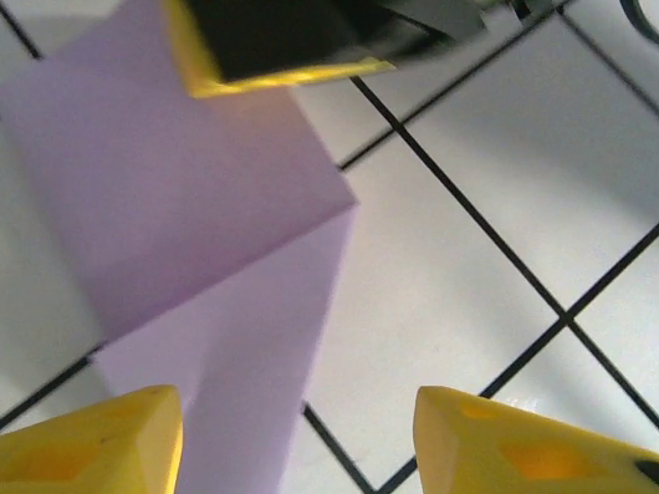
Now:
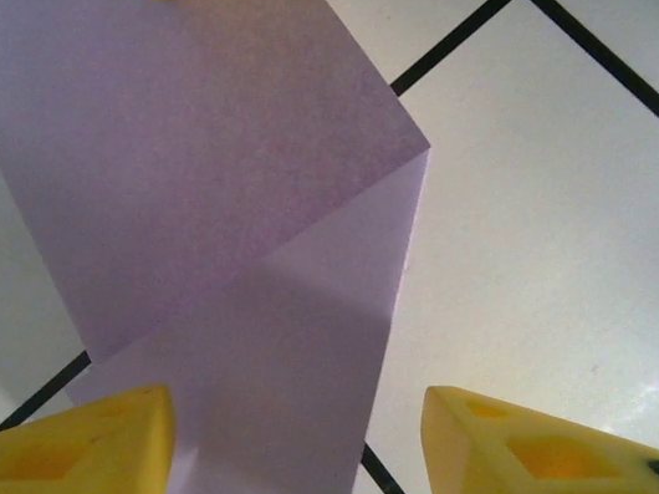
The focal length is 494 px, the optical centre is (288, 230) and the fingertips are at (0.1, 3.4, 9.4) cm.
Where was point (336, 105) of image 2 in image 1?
[305, 176]
